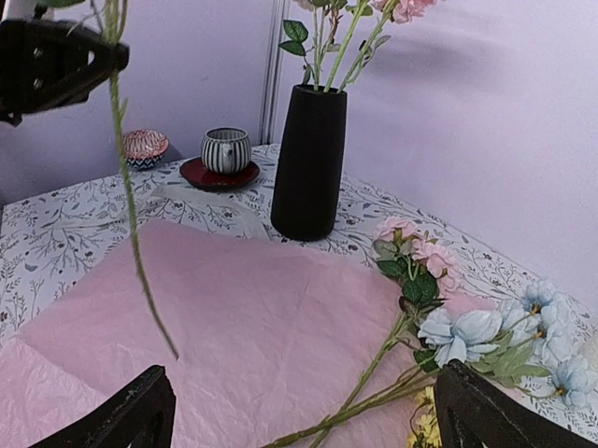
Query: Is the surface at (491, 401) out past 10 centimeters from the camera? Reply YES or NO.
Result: NO
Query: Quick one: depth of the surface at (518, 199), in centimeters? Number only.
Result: 46.0
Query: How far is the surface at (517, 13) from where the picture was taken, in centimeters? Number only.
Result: 35.7
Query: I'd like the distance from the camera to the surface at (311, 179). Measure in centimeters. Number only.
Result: 41.4
